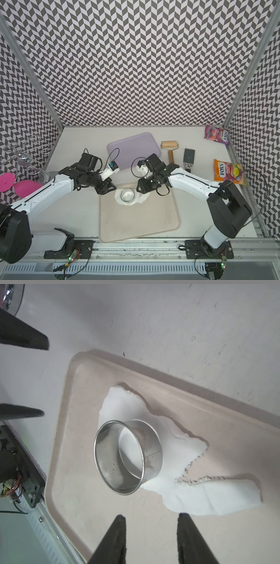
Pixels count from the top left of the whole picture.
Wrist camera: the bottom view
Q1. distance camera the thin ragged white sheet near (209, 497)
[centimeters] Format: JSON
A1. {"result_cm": 14.7}

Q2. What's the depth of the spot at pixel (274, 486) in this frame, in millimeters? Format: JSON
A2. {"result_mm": 129}

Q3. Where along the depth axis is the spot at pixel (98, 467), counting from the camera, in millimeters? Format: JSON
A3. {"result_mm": 181}

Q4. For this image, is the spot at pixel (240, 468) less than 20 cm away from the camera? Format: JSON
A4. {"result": true}

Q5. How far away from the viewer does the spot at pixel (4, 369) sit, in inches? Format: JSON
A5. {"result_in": 14.4}

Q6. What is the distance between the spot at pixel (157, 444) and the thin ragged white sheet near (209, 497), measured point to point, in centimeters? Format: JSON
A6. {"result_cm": 6.7}

